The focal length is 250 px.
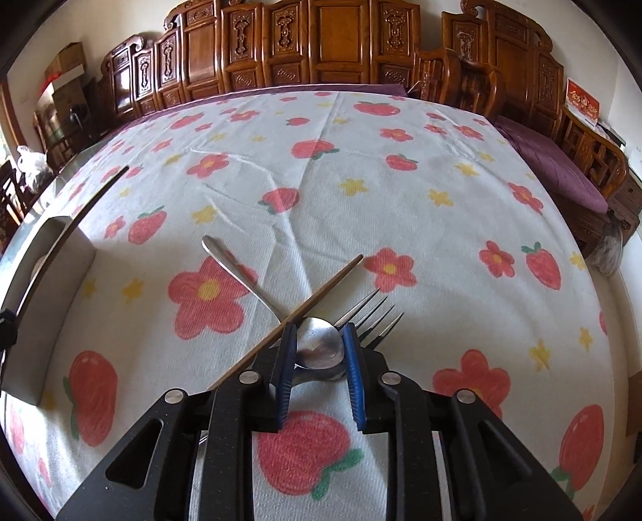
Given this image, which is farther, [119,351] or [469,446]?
[119,351]

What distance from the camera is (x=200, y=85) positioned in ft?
2.994

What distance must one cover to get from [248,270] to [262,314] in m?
0.036

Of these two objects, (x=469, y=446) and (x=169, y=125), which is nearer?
(x=469, y=446)

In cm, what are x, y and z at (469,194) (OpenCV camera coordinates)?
(15.0, -7.5, 20.6)

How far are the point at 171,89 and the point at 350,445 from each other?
1.623 m

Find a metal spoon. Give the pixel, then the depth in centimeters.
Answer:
[321, 347], 12.1 centimeters

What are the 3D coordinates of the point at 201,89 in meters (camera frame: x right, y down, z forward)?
(-0.624, -0.956, 0.930)

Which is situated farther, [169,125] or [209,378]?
[169,125]

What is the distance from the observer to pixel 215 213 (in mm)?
203

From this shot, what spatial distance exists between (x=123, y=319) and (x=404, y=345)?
0.200 m

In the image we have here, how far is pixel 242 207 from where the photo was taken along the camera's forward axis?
0.204 m

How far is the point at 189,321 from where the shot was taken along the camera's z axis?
5.66 inches

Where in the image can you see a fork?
(372, 313)

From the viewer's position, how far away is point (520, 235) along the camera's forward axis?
0.572 ft

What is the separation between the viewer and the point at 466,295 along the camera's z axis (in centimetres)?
14.5

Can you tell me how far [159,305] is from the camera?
0.496 feet

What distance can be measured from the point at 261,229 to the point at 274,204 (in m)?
0.030

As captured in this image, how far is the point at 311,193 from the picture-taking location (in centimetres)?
20.8
